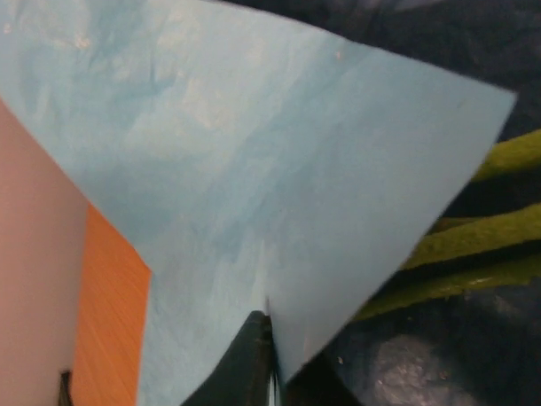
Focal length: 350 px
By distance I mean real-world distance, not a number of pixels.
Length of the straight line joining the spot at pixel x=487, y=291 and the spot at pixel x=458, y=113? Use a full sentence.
Between the spot at pixel x=487, y=291 and the spot at pixel x=458, y=113, the distance is 1.7 inches.
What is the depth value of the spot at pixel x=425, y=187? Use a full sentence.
The z-distance from the camera to the spot at pixel x=425, y=187 is 3.4 inches.
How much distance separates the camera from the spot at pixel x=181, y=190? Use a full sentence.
Measured from the camera, the spot at pixel x=181, y=190 is 7.5 inches away.
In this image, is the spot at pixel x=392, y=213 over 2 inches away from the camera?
Yep.
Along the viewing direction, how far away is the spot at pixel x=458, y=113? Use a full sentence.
The z-distance from the camera to the spot at pixel x=458, y=113 is 3.3 inches.
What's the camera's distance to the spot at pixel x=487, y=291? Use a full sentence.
The spot at pixel x=487, y=291 sits 3.2 inches from the camera.
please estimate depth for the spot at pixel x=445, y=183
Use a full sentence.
The spot at pixel x=445, y=183 is at a depth of 3.3 inches.
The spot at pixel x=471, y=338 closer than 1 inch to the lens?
Nope.
